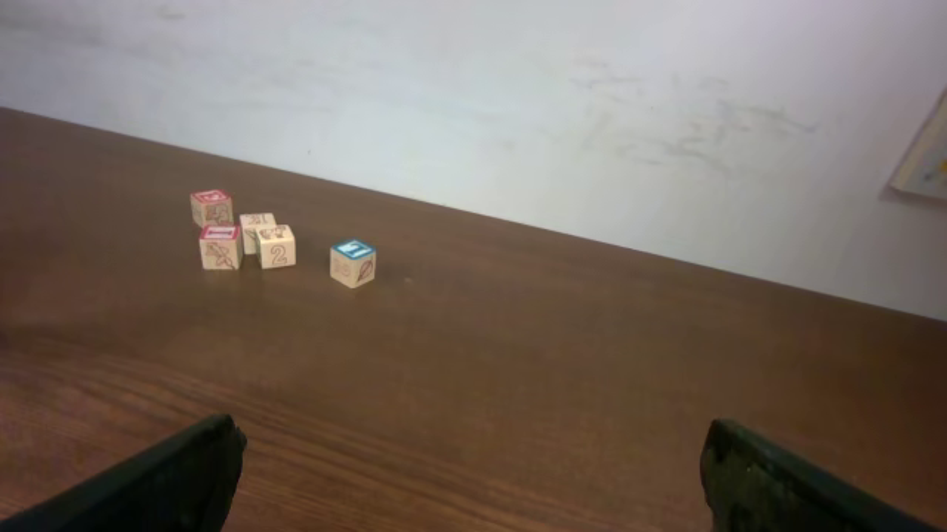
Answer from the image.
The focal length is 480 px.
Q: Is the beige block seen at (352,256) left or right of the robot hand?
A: Looks like left.
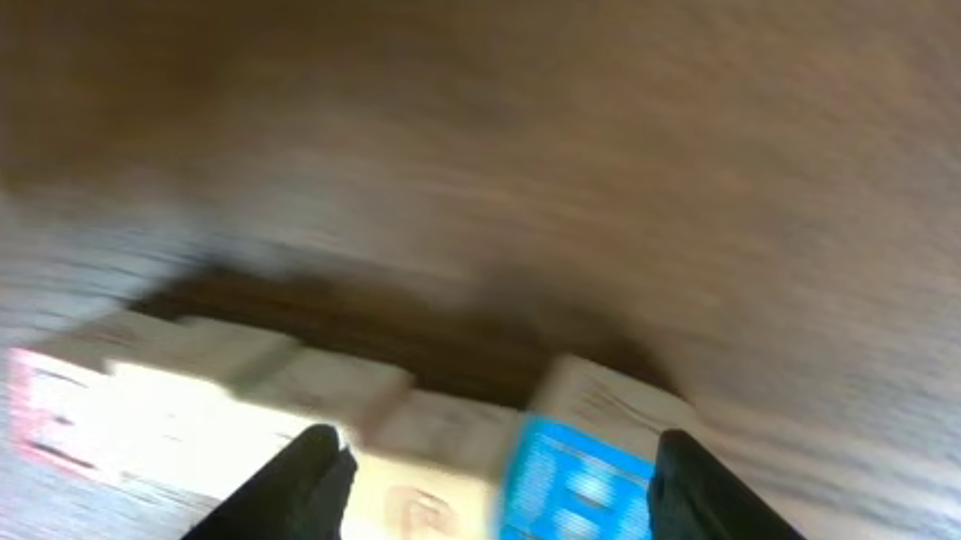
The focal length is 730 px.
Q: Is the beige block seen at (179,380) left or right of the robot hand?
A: Looks like left.
